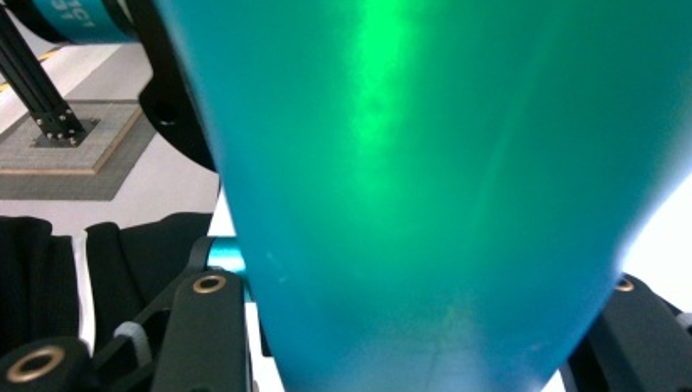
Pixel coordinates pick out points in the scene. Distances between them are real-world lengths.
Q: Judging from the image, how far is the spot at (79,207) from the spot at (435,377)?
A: 1580mm
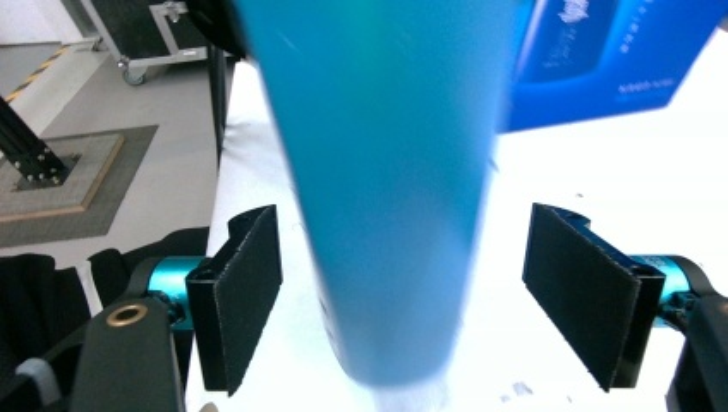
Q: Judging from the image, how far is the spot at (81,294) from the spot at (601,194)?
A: 439mm
